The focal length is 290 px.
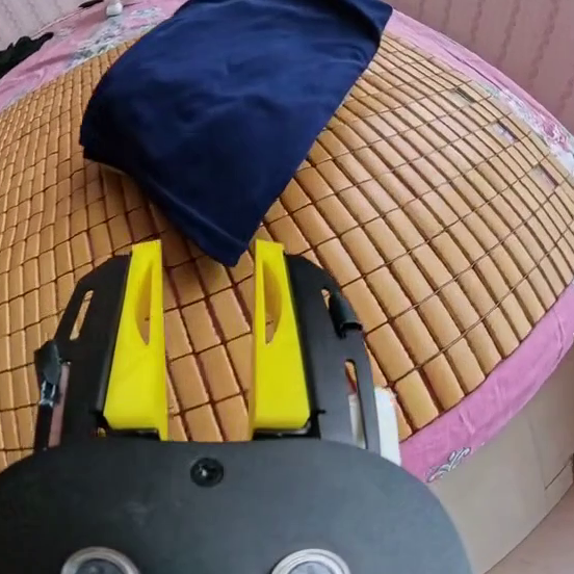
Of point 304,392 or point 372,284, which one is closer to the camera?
point 304,392

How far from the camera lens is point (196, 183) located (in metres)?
0.207

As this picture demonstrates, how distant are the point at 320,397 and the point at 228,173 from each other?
18.4 centimetres

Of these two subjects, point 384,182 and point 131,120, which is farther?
point 384,182

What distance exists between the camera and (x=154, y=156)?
0.200 metres

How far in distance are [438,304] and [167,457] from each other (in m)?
0.231

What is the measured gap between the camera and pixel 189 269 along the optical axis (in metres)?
0.236

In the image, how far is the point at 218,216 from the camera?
211 millimetres

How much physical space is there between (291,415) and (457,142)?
1.179 feet

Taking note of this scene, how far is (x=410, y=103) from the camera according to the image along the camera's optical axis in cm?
32.2

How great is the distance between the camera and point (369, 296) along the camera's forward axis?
23.0cm

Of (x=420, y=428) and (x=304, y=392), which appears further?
(x=420, y=428)

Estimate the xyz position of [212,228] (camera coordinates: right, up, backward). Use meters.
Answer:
(-0.055, 0.043, -0.209)

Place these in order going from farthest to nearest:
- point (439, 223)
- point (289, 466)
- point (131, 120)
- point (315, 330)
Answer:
point (439, 223)
point (131, 120)
point (315, 330)
point (289, 466)

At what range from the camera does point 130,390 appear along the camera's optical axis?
6.3 cm

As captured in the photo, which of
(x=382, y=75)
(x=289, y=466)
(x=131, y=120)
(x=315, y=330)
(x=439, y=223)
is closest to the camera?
(x=289, y=466)

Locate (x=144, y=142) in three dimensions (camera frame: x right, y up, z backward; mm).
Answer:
(-113, 118, -199)

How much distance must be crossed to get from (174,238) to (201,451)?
0.750 ft

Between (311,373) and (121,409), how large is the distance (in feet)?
0.156

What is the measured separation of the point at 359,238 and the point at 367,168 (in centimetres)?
8.2

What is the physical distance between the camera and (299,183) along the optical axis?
0.271m

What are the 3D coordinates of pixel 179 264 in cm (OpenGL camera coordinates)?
(-9.2, 1.8, -23.9)

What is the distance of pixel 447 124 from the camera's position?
307 mm
